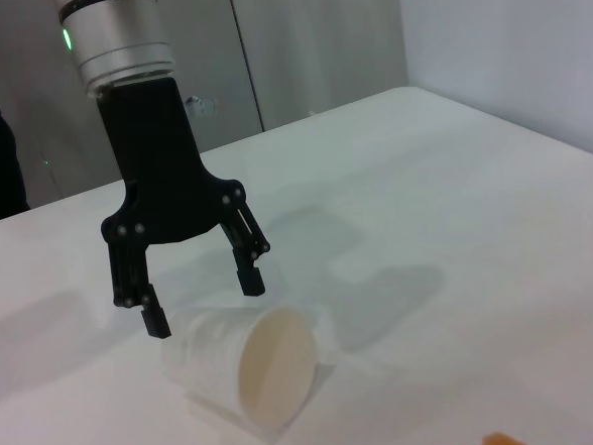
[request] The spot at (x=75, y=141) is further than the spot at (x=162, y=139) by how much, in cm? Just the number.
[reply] 111
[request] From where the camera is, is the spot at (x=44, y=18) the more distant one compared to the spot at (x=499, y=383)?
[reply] yes
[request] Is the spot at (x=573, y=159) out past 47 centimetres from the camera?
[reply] yes
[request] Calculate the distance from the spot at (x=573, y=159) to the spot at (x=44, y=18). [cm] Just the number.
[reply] 112
